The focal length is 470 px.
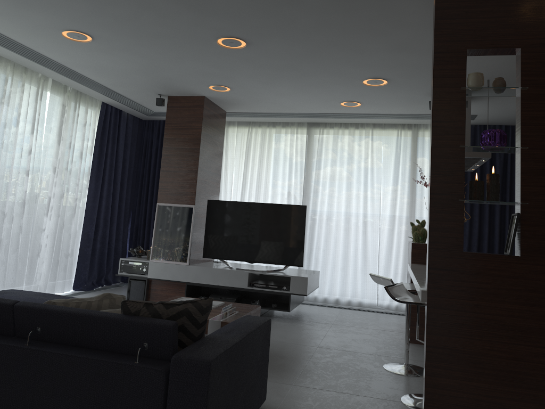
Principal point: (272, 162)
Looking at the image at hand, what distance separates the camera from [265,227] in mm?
5522

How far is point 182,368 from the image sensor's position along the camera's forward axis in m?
1.89

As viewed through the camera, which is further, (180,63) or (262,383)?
(180,63)

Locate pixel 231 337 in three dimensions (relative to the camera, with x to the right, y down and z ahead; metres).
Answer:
(-0.20, 0.83, 2.23)

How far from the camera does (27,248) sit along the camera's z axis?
5.31 m

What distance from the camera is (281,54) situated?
4195mm

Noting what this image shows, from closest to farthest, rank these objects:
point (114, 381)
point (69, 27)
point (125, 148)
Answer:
point (114, 381), point (69, 27), point (125, 148)

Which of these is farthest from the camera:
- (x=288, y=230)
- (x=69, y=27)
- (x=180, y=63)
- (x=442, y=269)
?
(x=288, y=230)

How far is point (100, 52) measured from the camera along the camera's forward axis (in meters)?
4.49

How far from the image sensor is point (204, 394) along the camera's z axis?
185 cm

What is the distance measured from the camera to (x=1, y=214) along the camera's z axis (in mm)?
4920

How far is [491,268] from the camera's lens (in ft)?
8.03

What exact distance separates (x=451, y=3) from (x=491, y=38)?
0.99 feet

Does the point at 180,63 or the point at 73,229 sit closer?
the point at 180,63

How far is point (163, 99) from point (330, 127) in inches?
96.1

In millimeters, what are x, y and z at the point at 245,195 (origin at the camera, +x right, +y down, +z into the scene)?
(-404, 491, 7065)

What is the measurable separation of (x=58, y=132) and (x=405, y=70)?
4.07 metres

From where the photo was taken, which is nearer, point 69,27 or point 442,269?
point 442,269

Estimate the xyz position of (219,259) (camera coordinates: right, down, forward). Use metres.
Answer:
(-0.63, 1.15, 5.60)

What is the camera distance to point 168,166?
19.0ft

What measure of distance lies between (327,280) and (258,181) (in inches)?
67.7

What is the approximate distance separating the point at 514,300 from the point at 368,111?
3.84 meters

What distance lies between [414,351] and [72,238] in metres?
4.27
